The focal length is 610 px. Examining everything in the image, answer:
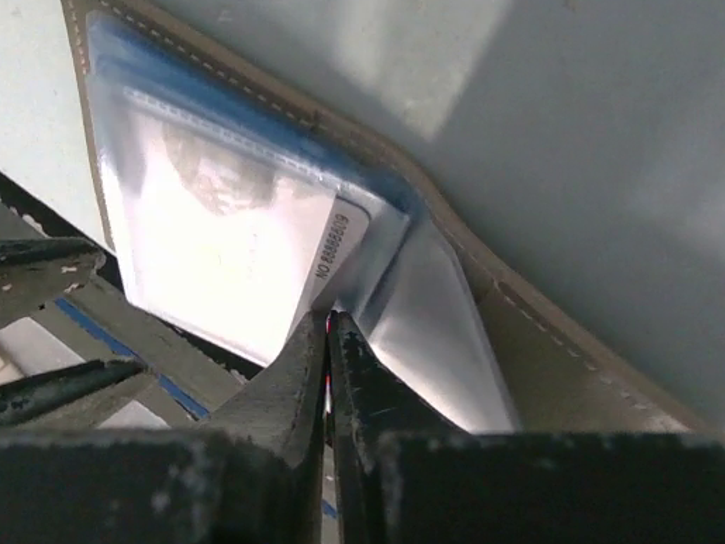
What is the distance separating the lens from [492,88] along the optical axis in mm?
88

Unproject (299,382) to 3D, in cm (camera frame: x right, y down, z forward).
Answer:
(-1.0, 1.7, 9.6)

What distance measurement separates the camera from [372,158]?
0.11 meters

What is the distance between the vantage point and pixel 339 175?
4.27 inches

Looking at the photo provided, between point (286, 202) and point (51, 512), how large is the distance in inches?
3.62

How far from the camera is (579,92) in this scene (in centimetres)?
8.1

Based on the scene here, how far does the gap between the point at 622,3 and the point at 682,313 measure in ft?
0.17

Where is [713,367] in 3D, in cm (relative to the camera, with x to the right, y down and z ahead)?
(5.7, 1.6, 10.3)

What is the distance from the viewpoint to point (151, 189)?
0.14 m

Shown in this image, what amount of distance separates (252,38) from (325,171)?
0.03 metres

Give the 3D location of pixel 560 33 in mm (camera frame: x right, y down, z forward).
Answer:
(25, -30, 77)

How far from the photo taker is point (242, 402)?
0.292 ft

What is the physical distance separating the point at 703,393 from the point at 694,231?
3.6 cm

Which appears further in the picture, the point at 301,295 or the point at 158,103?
the point at 301,295

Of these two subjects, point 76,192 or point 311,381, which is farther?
point 76,192

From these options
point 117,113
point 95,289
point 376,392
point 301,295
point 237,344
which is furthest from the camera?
point 95,289

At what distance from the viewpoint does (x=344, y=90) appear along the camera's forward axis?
103 mm

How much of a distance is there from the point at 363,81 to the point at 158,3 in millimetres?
45

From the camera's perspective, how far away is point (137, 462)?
3.3cm

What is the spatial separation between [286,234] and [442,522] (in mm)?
99

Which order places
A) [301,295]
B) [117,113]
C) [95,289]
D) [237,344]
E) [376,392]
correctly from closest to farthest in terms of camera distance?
[376,392]
[117,113]
[301,295]
[237,344]
[95,289]

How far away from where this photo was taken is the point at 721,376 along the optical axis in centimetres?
10.3

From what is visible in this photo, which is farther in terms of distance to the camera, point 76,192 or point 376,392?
point 76,192
